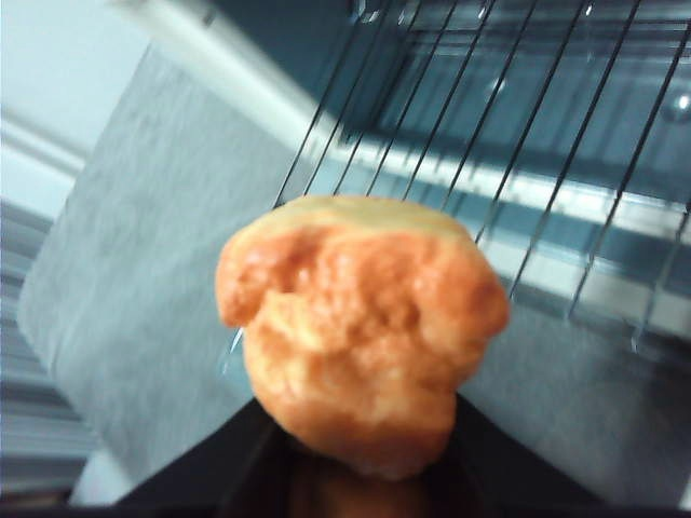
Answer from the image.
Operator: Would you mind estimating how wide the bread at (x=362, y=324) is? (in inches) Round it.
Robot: 2 in
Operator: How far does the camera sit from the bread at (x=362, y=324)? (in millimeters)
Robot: 72 mm
